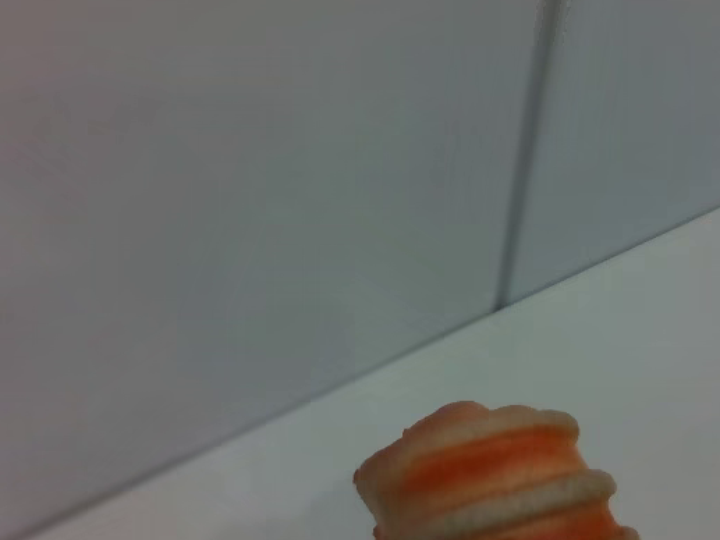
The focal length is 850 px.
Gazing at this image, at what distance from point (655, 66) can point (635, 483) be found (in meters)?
0.184

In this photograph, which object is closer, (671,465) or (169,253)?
(169,253)

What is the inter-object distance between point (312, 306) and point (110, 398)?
0.090 m

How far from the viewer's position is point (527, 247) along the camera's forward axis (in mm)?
411

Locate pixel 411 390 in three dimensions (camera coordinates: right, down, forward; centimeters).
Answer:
(2.5, 6.0, 41.7)

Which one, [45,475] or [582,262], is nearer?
[45,475]

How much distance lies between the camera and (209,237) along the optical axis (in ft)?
0.975

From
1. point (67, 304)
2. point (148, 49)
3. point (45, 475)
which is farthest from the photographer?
point (45, 475)

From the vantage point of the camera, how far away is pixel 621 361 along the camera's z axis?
0.430 m

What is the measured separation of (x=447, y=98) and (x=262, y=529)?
20.2 centimetres

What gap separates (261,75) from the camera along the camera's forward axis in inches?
10.10

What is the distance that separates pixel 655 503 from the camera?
383 millimetres

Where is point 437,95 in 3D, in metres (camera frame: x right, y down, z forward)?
(0.027, -0.061, 0.301)

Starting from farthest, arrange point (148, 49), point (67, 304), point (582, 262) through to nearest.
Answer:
point (582, 262) > point (67, 304) > point (148, 49)

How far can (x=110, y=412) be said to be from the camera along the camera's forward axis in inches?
13.58

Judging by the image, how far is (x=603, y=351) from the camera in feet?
1.420

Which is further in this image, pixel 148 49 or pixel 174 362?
pixel 174 362

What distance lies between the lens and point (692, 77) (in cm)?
37.5

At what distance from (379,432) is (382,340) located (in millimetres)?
44

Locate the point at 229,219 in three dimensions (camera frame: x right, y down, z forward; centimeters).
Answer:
(-4.6, -1.8, 29.5)

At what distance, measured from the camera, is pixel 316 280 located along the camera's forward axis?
1.138ft

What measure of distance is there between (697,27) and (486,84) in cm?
10.2

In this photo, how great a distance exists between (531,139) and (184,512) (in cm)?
22.3
